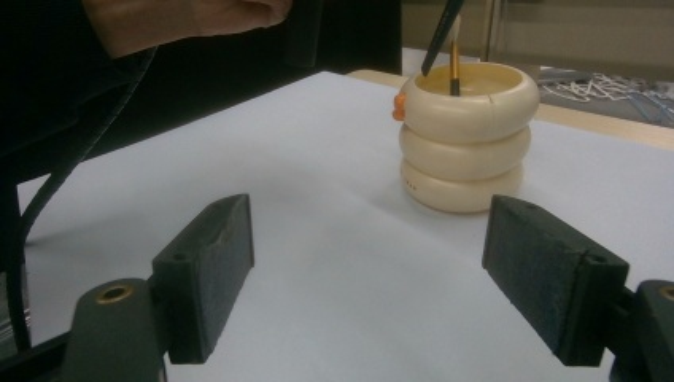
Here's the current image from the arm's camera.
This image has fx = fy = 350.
Question: Which sits closer to the camera, the surface at column 29, row 124 or the thin orange stick at pixel column 455, row 67, in this frame?
Answer: surface at column 29, row 124

Question: How do the surface at column 452, row 64 and the surface at column 269, row 306 compare, which is closer to the camera?
Answer: surface at column 269, row 306

Question: How much more distant than the surface at column 552, row 315 is the cup at pixel column 469, row 136? [centimeters] Number only.
Answer: 16.4

Question: For this image, determine the depth of the surface at column 16, row 132. [centimeters] Number only.
Answer: 22.7

Question: How much is the distance from the cup at pixel column 469, row 136 to the thin orange stick at pixel column 455, row 67? [centimeters] Number only.
Answer: 8.2

